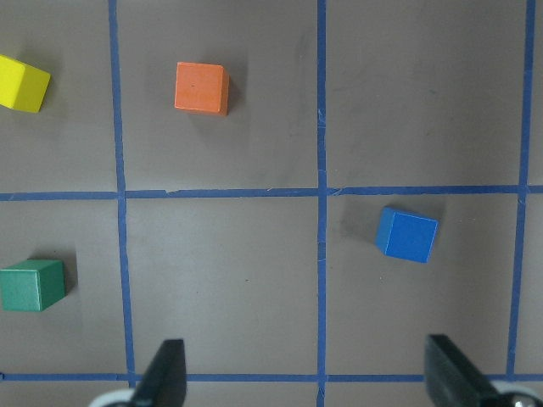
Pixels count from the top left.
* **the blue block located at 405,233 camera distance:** 17 inches
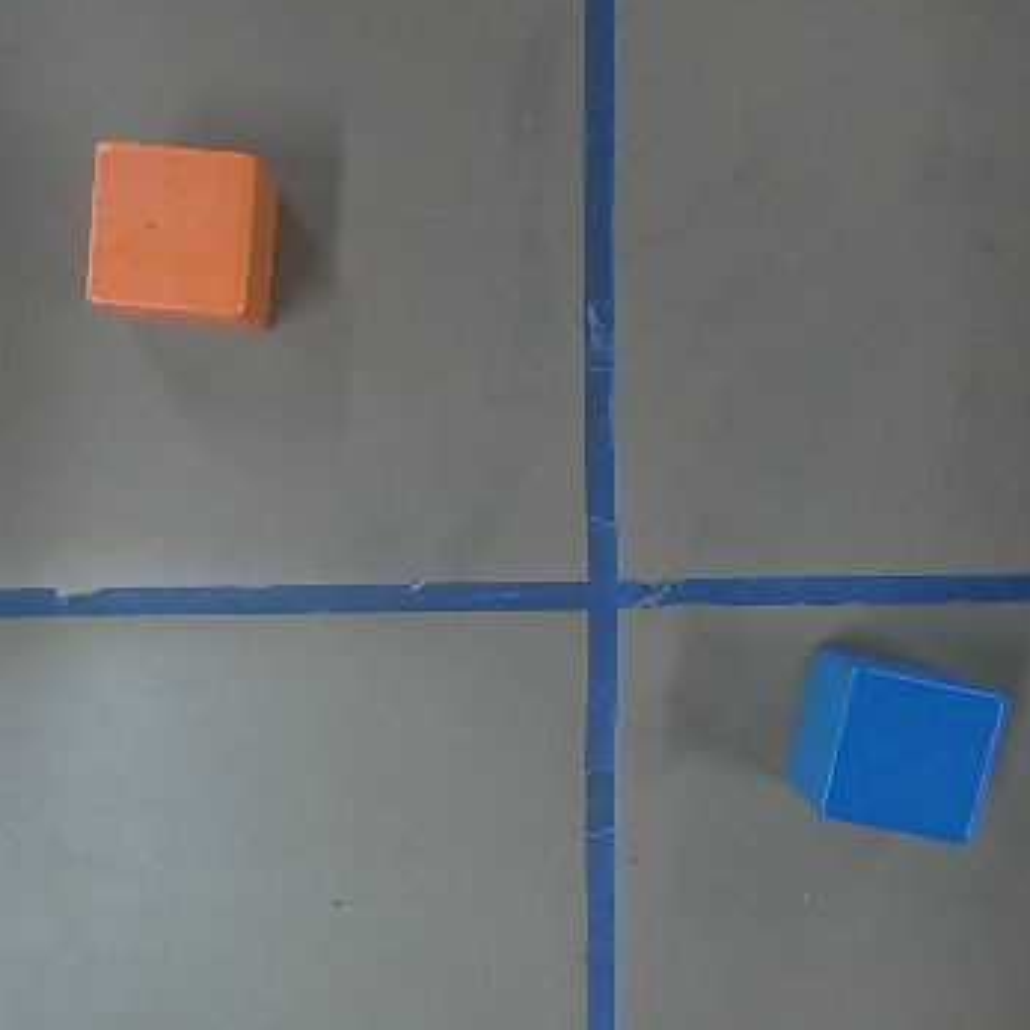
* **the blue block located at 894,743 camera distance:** 17 inches
